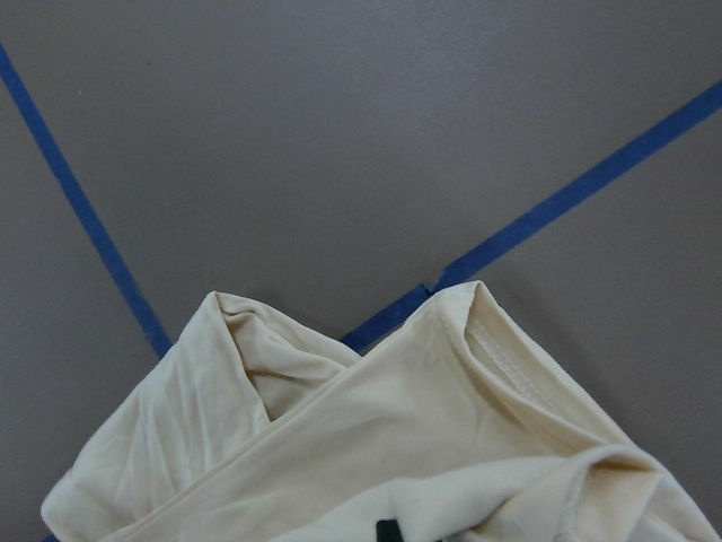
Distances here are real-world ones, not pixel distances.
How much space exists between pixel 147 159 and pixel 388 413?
181 mm

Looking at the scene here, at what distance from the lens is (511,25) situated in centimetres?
24.5

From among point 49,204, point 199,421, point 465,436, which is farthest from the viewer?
point 49,204

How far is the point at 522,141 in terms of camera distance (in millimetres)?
238

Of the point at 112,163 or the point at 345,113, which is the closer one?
the point at 345,113

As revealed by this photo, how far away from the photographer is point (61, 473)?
0.268 meters

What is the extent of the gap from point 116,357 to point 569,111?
0.251 m

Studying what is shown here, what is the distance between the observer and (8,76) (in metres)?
0.298

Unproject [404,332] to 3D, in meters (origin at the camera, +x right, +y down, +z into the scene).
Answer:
(0.018, 0.027, 0.226)

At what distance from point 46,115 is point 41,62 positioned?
0.106 ft

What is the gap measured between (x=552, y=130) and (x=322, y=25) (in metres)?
0.125

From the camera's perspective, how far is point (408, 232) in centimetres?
24.4

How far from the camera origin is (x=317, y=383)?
9.34 inches

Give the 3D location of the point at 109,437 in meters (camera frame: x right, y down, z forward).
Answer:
(-0.123, 0.082, 0.254)

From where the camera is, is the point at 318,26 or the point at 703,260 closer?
the point at 703,260

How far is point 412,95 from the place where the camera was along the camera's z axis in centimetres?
25.1

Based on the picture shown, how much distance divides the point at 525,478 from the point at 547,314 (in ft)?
0.230

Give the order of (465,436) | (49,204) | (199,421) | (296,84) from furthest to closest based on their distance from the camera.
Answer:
1. (49,204)
2. (296,84)
3. (199,421)
4. (465,436)

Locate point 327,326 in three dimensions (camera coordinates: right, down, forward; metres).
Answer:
(-0.016, 0.027, 0.247)

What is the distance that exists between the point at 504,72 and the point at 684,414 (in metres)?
0.168

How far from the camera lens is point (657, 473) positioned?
0.194 meters

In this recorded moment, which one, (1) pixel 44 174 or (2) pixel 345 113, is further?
(1) pixel 44 174

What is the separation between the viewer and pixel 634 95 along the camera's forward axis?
232 mm
